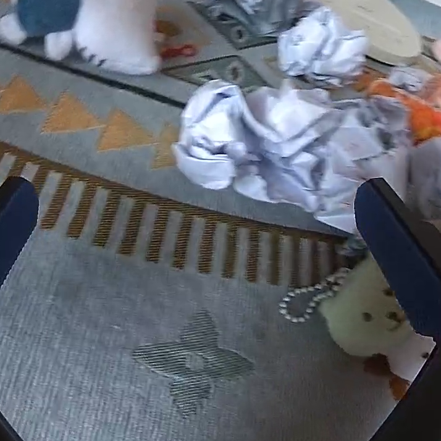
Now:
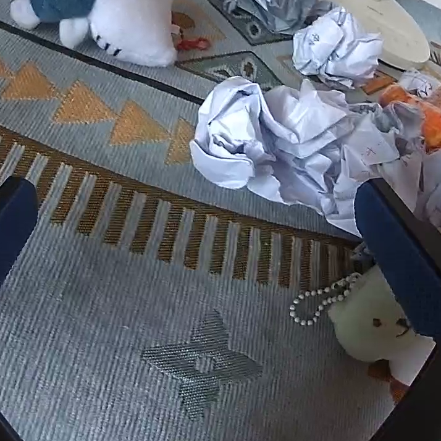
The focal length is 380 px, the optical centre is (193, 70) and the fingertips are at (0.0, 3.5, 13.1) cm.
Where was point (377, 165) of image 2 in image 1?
[362, 160]
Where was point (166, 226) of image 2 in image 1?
[153, 228]
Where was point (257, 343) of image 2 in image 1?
[247, 340]
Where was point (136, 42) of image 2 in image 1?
[119, 52]
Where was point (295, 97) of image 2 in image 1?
[275, 97]
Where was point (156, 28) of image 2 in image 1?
[139, 37]
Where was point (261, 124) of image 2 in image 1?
[242, 125]
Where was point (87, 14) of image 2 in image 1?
[71, 27]
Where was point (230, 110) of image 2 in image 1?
[211, 112]
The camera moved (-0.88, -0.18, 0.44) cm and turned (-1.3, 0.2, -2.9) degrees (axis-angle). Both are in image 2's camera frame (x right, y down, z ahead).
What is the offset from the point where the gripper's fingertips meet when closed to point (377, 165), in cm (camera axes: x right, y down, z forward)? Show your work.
In image 1: (362, 160)
Lens distortion: too large to triangulate
Depth ≈ 14.8 cm
Right of the camera ≈ 8.0 cm
Down from the camera ≈ 4.1 cm
Offset = (right, down, depth) - fingertips = (8.0, 4.1, 14.8) - (0.0, 3.5, 13.1) = (8.0, 0.6, 1.7) cm
Between the fingers? no
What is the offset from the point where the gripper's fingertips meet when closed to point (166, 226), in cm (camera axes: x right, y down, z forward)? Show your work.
In image 1: (153, 228)
Lens distortion: significant, but it mostly cancels in the depth
With the camera's turn undone = (153, 228) rotated by (1.3, -0.2, 2.9) degrees = (144, 216)
Disparity in x = 144 - 166 = -22 px
Pixels from centre = 144 - 193 = -49 px
Depth = (focal length · move right - pixels from centre · move ahead) / disparity = (380 · (-0.88) - (-49) · 0.44) / (-22) = (-334.4 - (-21.56)) / (-22) = -312.84 / (-22) = 14.2 cm
Right of the camera ≈ -1.1 cm
Down from the camera ≈ 6.2 cm
Offset = (right, down, depth) - fingertips = (-1.1, 6.2, 14.2) - (0.0, 3.5, 13.1) = (-1.1, 2.7, 1.1) cm
Between the fingers? no
